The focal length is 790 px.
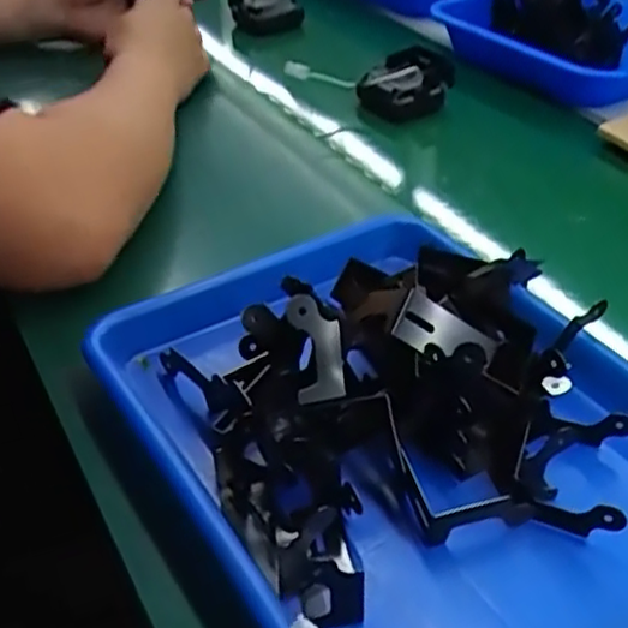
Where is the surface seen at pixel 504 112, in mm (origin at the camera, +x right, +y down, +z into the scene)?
(184, -194, 747)

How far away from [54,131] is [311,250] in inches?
8.43

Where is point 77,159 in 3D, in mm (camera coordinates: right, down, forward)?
(-186, -122, 635)

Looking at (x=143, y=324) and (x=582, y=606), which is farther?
(x=143, y=324)

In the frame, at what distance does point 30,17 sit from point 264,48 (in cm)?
26.8

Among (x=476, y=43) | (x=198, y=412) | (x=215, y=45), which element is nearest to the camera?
(x=198, y=412)

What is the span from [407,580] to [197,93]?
59.3 cm

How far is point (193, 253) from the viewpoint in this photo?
0.641 m

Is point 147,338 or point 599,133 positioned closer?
point 147,338

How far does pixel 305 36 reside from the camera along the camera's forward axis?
98.9cm

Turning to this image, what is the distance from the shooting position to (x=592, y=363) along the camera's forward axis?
1.411 ft

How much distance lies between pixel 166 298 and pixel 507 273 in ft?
0.670

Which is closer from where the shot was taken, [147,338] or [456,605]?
[456,605]

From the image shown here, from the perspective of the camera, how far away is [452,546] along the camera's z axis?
0.374 metres

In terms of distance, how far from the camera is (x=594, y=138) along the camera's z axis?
695 mm

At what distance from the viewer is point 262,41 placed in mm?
976

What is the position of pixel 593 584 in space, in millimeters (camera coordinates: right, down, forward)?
(127, 123, 348)

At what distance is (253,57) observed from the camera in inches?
39.20

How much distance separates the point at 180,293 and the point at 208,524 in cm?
16.1

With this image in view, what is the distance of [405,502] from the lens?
38.2 cm

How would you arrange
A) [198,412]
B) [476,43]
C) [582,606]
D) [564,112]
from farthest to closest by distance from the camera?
[476,43] > [564,112] > [198,412] > [582,606]

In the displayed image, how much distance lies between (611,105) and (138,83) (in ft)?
1.407

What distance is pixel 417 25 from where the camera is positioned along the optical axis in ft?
2.799
